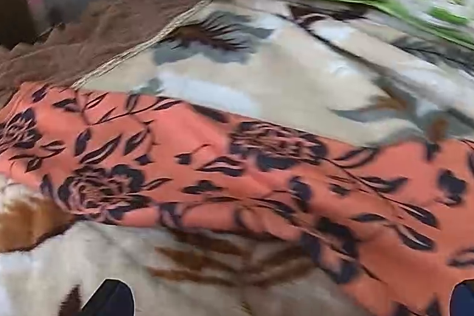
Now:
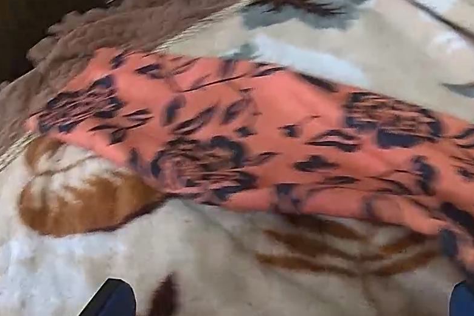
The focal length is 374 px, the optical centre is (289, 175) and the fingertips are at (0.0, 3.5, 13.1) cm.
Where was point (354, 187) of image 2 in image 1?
[228, 202]
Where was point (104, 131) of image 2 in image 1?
[22, 160]
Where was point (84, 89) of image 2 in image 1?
[7, 122]
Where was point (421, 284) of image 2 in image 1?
[299, 292]
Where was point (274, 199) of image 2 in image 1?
[161, 217]
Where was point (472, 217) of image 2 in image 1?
[346, 229]
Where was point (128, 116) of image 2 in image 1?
[44, 146]
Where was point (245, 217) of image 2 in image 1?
[140, 236]
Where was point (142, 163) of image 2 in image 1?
[51, 188]
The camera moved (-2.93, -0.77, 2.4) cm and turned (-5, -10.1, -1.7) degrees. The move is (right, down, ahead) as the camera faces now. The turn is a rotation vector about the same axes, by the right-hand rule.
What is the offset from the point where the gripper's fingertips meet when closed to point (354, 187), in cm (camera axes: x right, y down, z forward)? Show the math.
In image 1: (228, 202)
Lens distortion: small
With the camera's turn undone = (228, 202) rotated by (5, 10.1, 1.7) degrees = (294, 168)
Disparity in x = 294 - 354 = -60 px
Pixels from centre = 294 - 289 = 5 px
Depth = (focal length × move right - pixels from centre × move ahead) / disparity = (374 × (-2.93) - 5 × 2.4) / (-60) = (-1095.82 - 12) / (-60) = -1107.82 / (-60) = 18.5 cm
Right of the camera = (x - centre x) × depth / focal length = (354 - 289) × 18.5 / 374 = 3.2 cm
Down from the camera = (y - centre y) × depth / focal length = (187 - 175) × 18.5 / 374 = 0.6 cm
From the fingertips = (right, down, depth) - fingertips = (3.2, 0.6, 18.5) - (0.0, 3.5, 13.1) = (3.2, -2.9, 5.4) cm
Between the fingers? no
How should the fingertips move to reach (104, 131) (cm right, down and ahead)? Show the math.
In image 1: (22, 160)
Lens distortion: too large to triangulate
Depth ≈ 23.9 cm
Right of the camera ≈ -13.0 cm
Down from the camera ≈ -3.1 cm
From the fingertips = (right, down, depth) - fingertips = (-13.0, -3.1, 23.9) - (0.0, 3.5, 13.1) = (-13.0, -6.6, 10.8) cm
Between the fingers? no
